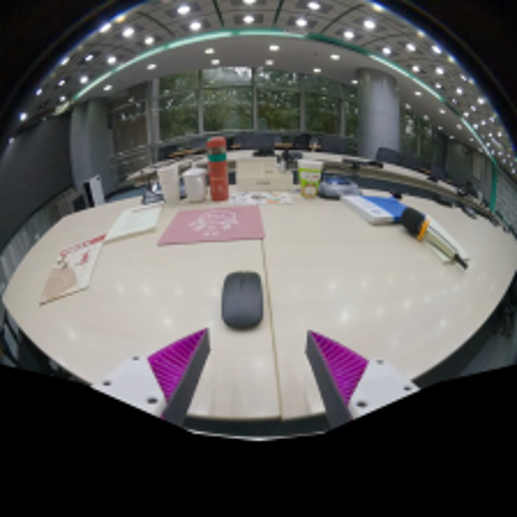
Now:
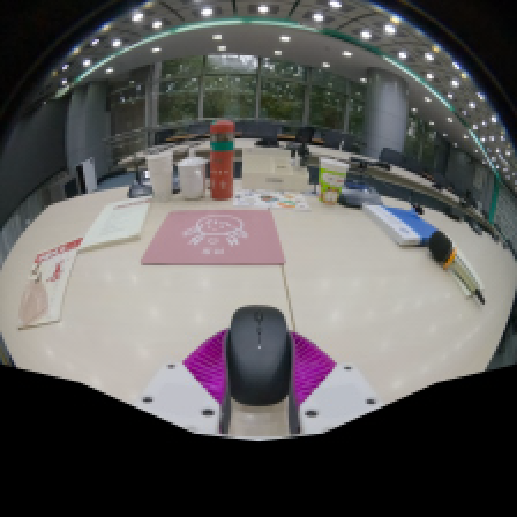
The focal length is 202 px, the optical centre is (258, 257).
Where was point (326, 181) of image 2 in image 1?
[304, 178]
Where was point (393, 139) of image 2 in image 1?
[388, 138]
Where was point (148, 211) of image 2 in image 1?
[161, 212]
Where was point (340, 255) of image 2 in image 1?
[311, 231]
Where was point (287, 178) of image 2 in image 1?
[274, 180]
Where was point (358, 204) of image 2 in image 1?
[337, 195]
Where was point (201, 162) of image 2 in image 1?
[202, 172]
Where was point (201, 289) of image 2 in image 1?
[202, 255]
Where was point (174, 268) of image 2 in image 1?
[182, 246]
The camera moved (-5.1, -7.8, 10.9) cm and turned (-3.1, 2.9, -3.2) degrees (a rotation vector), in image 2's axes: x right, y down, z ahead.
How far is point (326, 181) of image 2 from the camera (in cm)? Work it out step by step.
Match in image 1: (304, 178)
Lens distortion: too large to triangulate
Depth by eye ≈ 51.5 cm
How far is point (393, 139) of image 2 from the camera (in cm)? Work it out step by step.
Match in image 1: (388, 138)
Lens distortion: too large to triangulate
Depth by eye ≈ 278.3 cm
